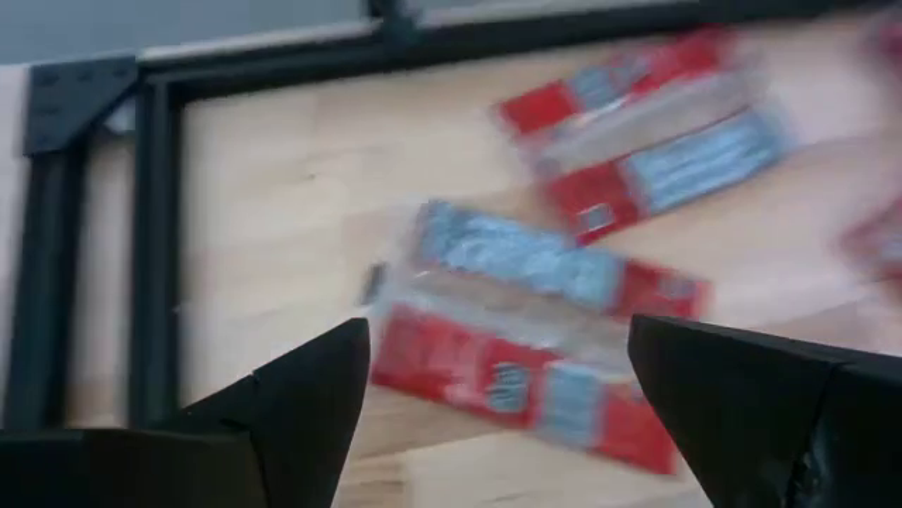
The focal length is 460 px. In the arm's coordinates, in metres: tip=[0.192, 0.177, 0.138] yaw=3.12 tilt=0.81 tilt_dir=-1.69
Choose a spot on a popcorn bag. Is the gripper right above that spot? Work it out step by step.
Popcorn bag: pixel (529, 332)
Spot straight below the gripper: (446, 419)
Error right in the picture ~ 0.046 m
Error up in the picture ~ 0.048 m
Picture right, in the arm's axes = (cos(yaw), sin(yaw)) = (cos(3.12), sin(3.12)) = (-1.000, 0.022)
Picture up, in the arm's axes = (-sin(yaw), cos(yaw)) = (-0.022, -1.000)
Move = error right * picture right + error up * picture up = 0.046 * (-1.000, 0.022) + 0.048 * (-0.022, -1.000) = (-0.047, -0.047) m
Goal = tip + move = (0.192, 0.177) + (-0.047, -0.047) = (0.145, 0.130) m
Distance to move = sqrt((-0.047)**2 + (-0.047)**2) = 0.066 m
Lined up (within 0.02 m)? 0.066 >= 0.02, so no
